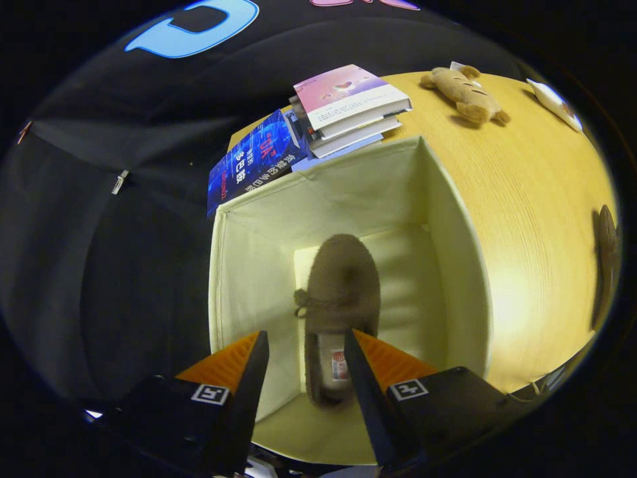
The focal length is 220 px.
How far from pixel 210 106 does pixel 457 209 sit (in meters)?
0.772

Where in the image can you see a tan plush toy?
(462, 92)

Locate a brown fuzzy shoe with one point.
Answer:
(340, 285)

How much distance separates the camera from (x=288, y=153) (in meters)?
0.349

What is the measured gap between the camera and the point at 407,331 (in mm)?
231

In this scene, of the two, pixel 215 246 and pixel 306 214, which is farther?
pixel 306 214

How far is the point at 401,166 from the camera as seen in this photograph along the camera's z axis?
0.160 meters

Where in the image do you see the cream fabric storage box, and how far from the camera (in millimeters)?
(334, 193), 200 millimeters

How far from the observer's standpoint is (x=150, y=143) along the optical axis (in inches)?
22.06

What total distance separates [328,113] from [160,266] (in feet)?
2.673

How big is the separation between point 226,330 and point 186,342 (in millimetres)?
764

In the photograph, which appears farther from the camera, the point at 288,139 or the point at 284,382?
the point at 288,139

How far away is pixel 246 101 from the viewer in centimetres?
54.7

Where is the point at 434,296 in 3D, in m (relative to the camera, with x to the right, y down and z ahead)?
(0.141, 0.078, 0.229)

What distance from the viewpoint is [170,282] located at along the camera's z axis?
0.695 metres

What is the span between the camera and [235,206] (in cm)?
20.3

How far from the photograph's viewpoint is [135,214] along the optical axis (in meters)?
0.625

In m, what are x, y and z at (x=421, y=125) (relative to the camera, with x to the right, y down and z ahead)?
(0.196, -0.244, 0.322)

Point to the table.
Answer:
(539, 193)

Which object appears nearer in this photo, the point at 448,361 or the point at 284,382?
the point at 448,361

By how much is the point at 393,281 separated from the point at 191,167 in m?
0.913

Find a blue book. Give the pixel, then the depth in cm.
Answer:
[255,162], 39.1 cm
